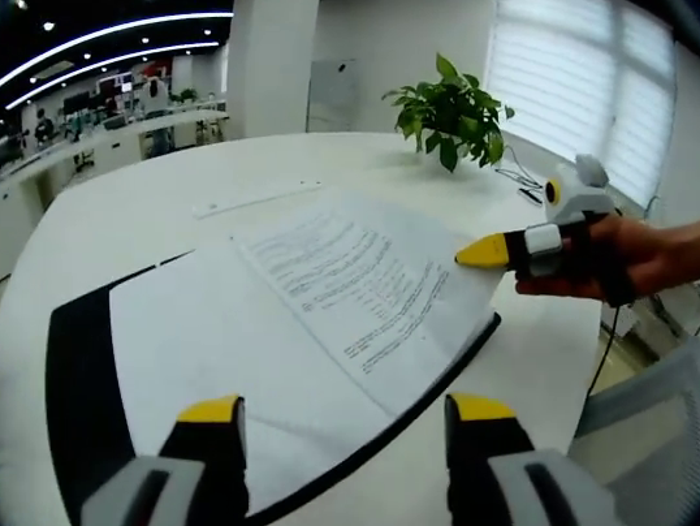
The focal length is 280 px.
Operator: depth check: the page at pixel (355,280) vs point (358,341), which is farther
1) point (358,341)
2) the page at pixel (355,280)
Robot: 2) the page at pixel (355,280)
